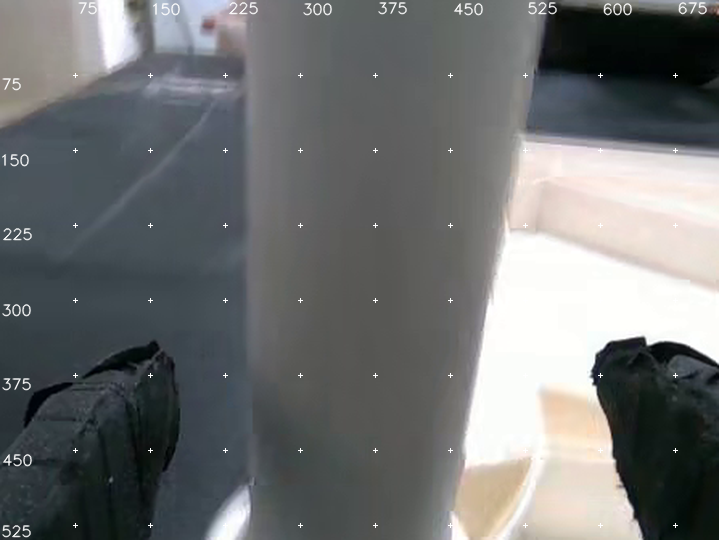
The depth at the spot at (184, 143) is 467mm.
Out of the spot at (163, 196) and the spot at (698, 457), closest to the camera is the spot at (698, 457).
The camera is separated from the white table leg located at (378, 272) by 86mm.
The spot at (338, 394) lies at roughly 93mm from the camera.
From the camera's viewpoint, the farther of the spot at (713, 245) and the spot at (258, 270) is the spot at (713, 245).
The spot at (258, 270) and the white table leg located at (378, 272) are 19mm apart.
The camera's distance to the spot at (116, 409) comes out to 80mm.
